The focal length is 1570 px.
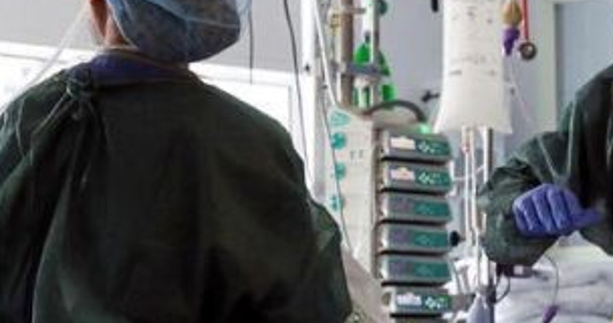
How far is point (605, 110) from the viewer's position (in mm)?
2842

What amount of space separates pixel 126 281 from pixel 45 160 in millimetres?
169

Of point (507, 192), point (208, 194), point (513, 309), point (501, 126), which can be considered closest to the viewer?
point (208, 194)

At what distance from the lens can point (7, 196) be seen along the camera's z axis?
5.78 feet

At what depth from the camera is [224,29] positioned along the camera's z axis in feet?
6.15

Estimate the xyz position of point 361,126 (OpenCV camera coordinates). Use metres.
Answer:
(0.12, -0.08, 3.51)

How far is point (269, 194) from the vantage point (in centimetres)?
179

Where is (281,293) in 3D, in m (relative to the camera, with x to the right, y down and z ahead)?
(-0.03, 0.15, 1.77)

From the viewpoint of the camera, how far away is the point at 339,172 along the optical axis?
3.64 meters

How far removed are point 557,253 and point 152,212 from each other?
5.79 meters

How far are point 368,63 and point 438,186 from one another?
38 cm

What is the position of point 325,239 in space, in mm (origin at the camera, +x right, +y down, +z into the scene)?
(23, 91, 1850)

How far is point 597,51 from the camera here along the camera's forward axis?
742cm

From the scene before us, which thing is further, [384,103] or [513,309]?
[513,309]

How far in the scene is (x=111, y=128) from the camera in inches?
69.8

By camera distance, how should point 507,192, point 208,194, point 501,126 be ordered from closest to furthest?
1. point 208,194
2. point 507,192
3. point 501,126

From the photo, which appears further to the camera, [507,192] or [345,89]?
[345,89]

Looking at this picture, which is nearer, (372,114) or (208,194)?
(208,194)

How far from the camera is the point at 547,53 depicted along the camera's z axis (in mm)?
7570

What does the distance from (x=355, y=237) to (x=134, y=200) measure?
6.27ft

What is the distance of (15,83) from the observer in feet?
20.8

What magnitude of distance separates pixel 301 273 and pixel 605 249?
1.26 meters

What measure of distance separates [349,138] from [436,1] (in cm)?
39
